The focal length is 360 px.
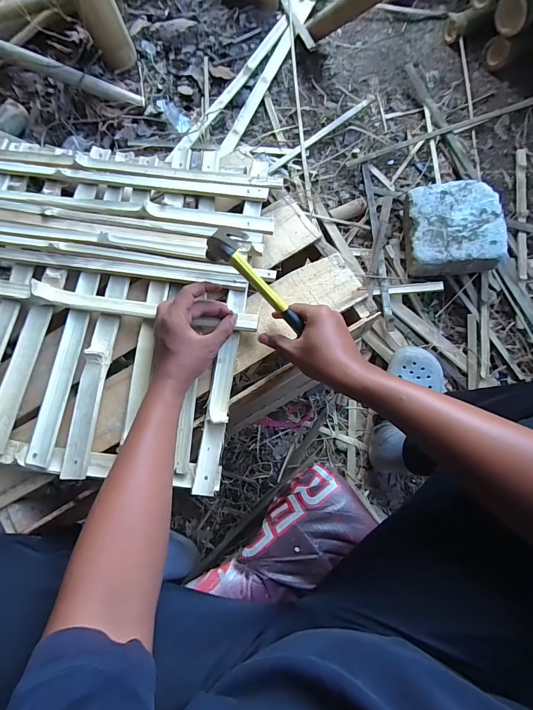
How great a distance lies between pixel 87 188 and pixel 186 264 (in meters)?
0.222

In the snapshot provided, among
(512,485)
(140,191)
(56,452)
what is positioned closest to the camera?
(512,485)

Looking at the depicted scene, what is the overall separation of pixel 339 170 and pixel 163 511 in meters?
0.932

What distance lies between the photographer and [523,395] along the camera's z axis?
19.72 inches

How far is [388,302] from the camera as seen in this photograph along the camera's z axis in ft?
2.717

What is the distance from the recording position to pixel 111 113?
97.6 centimetres

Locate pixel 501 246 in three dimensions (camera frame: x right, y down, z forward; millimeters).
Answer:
(506, -233, 789)

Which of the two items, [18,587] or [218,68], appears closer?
[18,587]

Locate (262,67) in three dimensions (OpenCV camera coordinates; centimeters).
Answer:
(-1.4, -80.8, 100.8)

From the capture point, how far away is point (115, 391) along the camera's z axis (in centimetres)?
50.2

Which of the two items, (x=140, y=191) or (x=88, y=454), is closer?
(x=88, y=454)

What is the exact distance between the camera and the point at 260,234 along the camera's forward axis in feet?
1.734

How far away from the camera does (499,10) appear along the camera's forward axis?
0.938 m

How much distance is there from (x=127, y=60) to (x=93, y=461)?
113.2 cm

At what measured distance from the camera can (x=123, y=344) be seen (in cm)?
51.7

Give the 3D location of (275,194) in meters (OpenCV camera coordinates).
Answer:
(0.014, -0.259, 0.576)

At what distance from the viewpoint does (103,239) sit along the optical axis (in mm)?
522

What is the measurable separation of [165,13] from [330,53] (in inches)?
19.56

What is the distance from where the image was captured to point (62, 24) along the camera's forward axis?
3.111ft

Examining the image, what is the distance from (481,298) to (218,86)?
3.000ft

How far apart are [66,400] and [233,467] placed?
414 mm

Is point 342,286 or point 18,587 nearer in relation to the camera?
point 18,587

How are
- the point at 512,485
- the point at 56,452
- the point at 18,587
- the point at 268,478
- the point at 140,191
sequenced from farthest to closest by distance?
the point at 268,478
the point at 140,191
the point at 56,452
the point at 18,587
the point at 512,485
